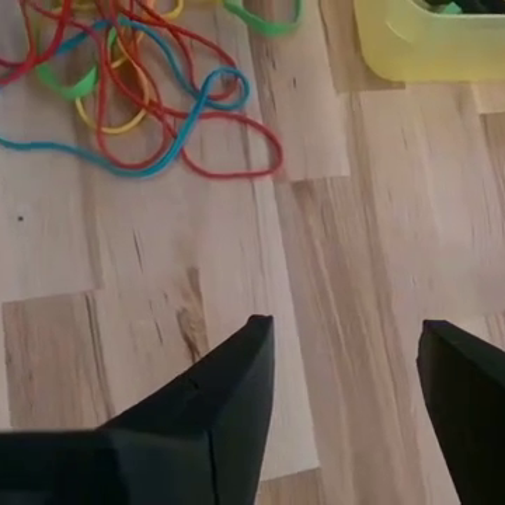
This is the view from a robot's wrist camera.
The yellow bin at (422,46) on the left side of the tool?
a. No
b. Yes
a. No
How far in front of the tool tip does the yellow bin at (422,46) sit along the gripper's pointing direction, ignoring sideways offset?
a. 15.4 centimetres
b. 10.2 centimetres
a. 15.4 centimetres
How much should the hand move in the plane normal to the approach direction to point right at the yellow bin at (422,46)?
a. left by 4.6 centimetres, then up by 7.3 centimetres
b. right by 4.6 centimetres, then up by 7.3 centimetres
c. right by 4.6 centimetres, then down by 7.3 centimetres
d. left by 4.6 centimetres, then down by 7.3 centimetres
b. right by 4.6 centimetres, then up by 7.3 centimetres
